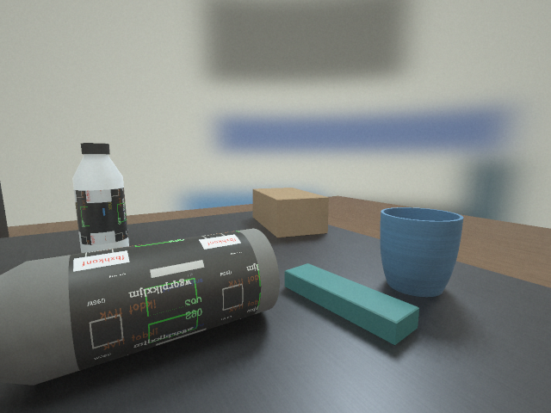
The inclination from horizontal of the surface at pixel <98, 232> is 90°.
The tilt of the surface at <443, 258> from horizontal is 84°.
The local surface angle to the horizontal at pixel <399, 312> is 1°.
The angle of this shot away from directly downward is 80°.
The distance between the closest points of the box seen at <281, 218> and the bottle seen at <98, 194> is 20.5 cm.
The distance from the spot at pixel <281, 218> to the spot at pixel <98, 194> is 24.0 cm.
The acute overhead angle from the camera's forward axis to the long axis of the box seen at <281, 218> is 18°.
